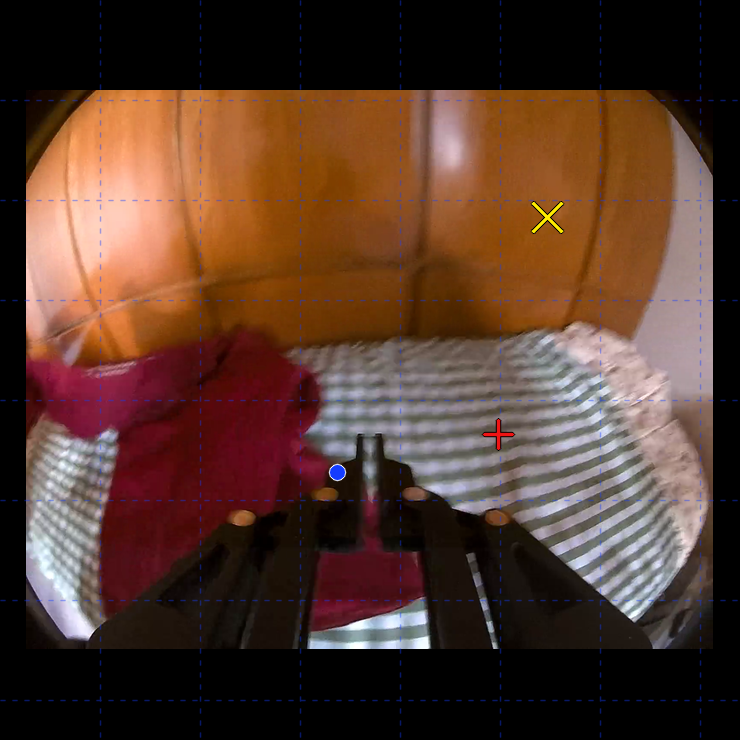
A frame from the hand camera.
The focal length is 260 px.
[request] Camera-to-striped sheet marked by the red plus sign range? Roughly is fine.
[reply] 292 millimetres
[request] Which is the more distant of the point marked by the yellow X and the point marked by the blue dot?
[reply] the point marked by the yellow X
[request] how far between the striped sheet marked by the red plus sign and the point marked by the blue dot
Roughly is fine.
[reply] 262 millimetres
